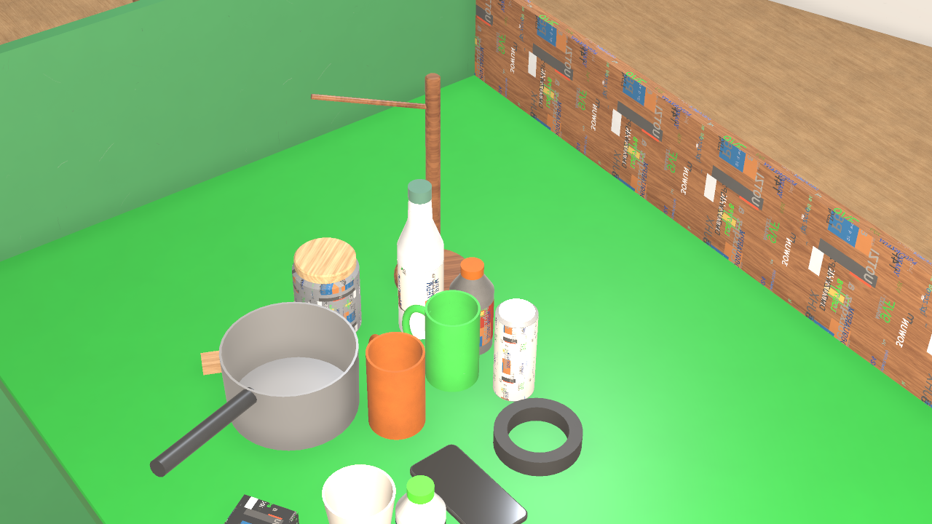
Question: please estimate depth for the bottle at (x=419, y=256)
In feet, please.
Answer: ~6.1 feet

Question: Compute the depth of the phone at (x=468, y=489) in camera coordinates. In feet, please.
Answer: ~5.7 feet

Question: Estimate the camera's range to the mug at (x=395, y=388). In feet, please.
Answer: ~5.7 feet

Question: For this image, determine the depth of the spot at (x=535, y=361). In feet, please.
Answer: ~6.0 feet

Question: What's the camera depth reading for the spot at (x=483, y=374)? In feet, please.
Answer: ~6.2 feet

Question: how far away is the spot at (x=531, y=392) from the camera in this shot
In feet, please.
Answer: ~6.1 feet

